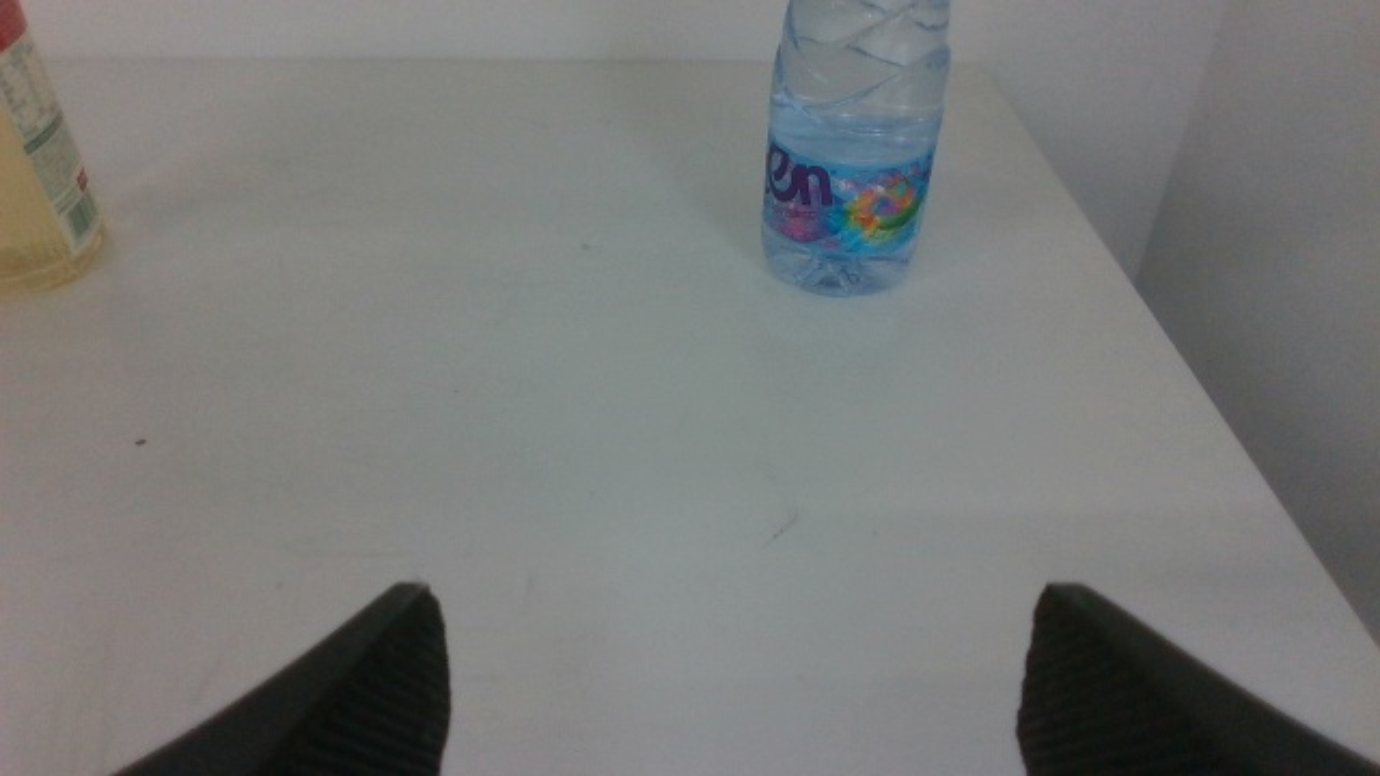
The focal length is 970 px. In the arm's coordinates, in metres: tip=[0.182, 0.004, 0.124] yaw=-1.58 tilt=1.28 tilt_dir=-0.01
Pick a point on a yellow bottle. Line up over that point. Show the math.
Yellow bottle: at (44, 173)
Going straight down, the gripper lands: below the picture
Offset right in the picture: about -0.258 m
Offset up in the picture: about 0.274 m
Picture right, in the arm's axes = (cos(yaw), sin(yaw)) = (cos(-1.58), sin(-1.58)) = (-0.009, -1.000)
Picture up, in the arm's axes = (-sin(yaw), cos(yaw)) = (1.000, -0.009)
Move = offset right * picture right + offset up * picture up = -0.258 * (-0.009, -1.000) + 0.274 * (1.000, -0.009) = (0.276, 0.256) m
Target = tip + move = (0.182, 0.004) + (0.276, 0.256) = (0.458, 0.260) m
Distance to move = sqrt(0.276^2 + 0.256^2) = 0.376 m
Lined up to begin with (within 0.02 m)? 0.376 >= 0.02, so no
